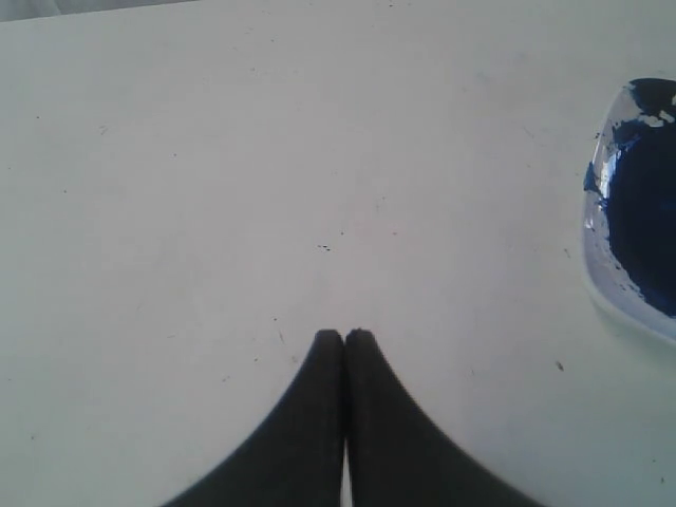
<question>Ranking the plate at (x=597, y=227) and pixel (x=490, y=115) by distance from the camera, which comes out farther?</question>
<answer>pixel (x=490, y=115)</answer>
